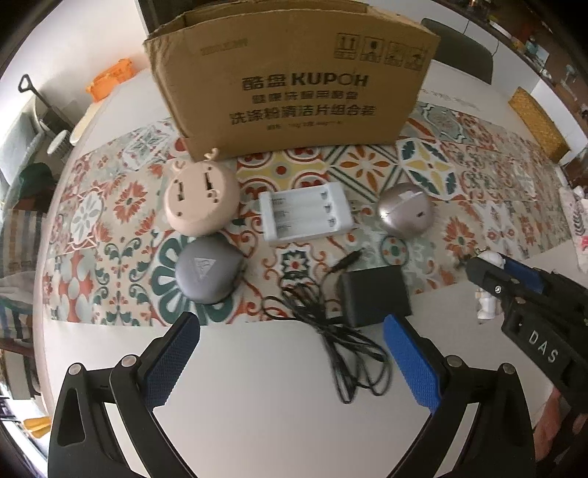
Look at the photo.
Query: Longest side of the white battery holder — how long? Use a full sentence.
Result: The overall length of the white battery holder works out to 7.5 cm.
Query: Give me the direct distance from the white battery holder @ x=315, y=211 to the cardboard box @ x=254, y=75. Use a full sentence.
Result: The cardboard box @ x=254, y=75 lies at a distance from the white battery holder @ x=315, y=211 of about 12.9 cm.
